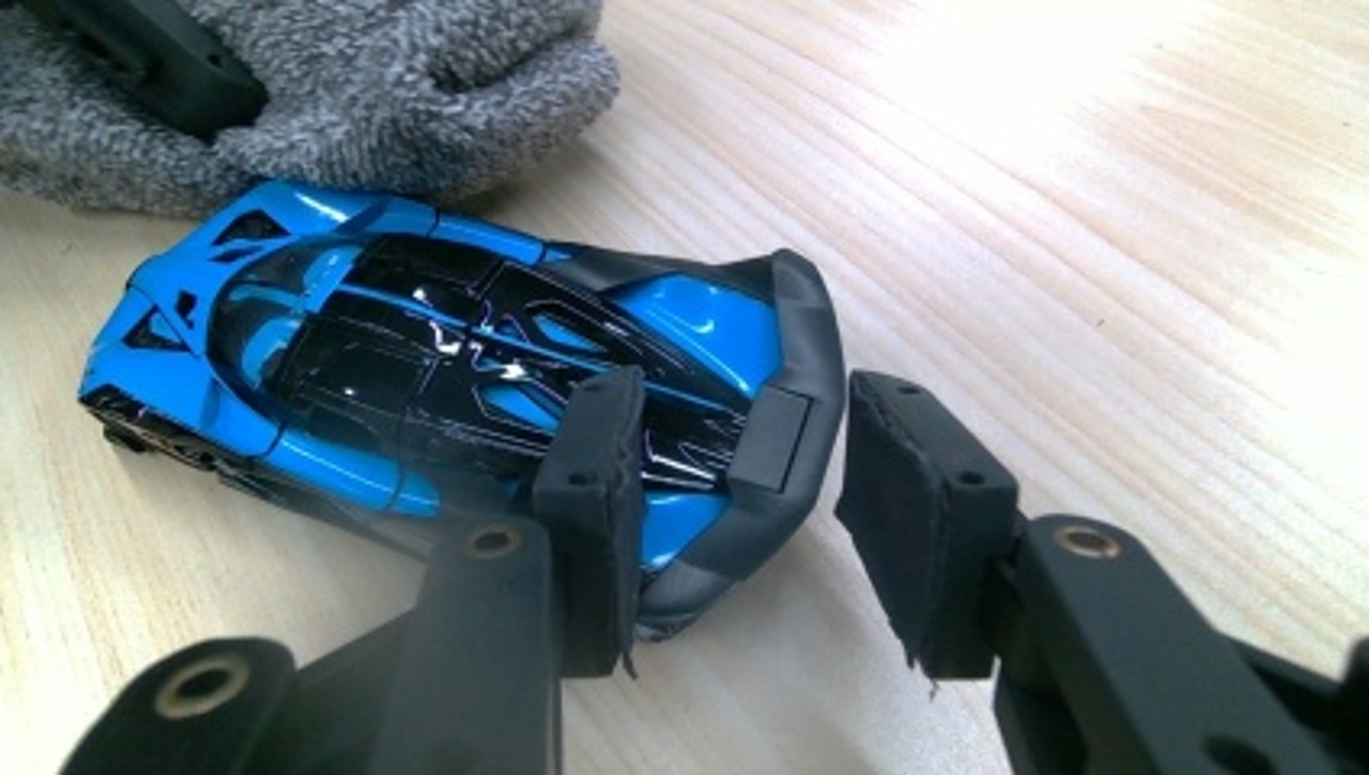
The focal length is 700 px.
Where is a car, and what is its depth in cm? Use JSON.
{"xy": [343, 350], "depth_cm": 10.3}
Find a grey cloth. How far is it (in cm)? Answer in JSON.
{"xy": [431, 92], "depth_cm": 14.3}
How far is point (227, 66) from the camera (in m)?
0.145
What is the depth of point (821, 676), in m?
0.118
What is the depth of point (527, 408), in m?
0.097
